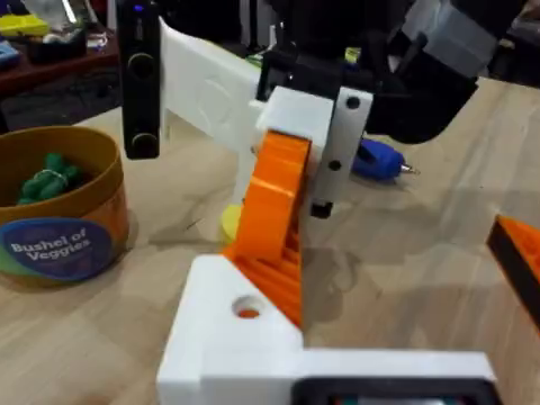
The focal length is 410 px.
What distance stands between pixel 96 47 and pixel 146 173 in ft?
3.266

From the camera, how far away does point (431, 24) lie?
0.904ft

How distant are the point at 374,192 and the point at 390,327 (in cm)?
20.4

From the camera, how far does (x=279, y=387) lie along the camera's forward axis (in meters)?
0.085

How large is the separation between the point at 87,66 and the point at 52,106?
77.10 inches

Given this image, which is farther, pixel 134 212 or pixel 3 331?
pixel 134 212

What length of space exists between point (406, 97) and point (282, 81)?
11.1 cm

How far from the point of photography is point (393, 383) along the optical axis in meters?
0.078

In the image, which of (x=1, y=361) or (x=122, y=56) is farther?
(x=1, y=361)

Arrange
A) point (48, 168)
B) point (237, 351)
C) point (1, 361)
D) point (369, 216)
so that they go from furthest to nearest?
1. point (369, 216)
2. point (48, 168)
3. point (1, 361)
4. point (237, 351)

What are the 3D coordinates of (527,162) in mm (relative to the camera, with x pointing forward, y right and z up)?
(562, 369, 57)

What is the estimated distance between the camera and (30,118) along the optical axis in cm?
277.6

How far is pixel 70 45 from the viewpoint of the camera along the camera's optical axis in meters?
1.228

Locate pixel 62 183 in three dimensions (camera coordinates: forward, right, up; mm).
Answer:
(385, -186, 17)

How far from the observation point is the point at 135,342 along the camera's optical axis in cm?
33.4

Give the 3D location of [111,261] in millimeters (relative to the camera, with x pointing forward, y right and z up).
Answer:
(408, -152, -57)

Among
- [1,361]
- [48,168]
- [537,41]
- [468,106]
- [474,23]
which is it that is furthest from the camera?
[537,41]

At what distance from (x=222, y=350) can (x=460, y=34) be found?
0.894 ft

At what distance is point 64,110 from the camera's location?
2.888m

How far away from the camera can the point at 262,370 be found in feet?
0.282

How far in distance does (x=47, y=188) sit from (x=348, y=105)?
10.79 inches

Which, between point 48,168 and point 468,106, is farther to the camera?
point 468,106

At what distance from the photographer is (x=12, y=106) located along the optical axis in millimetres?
2943
